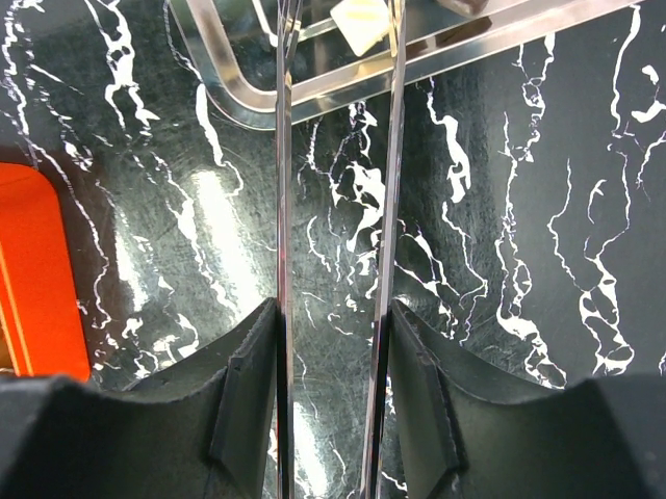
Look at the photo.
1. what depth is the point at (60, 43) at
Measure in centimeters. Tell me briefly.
That's 23.4 cm.
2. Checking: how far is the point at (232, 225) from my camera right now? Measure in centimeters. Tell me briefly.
Approximately 27.1 cm.
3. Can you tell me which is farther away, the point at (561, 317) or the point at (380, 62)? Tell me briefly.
The point at (561, 317) is further away.
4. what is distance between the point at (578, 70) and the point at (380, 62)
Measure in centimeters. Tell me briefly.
Close to 10.9 cm.
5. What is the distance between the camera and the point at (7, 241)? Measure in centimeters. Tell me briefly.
It's 23.3 cm away.
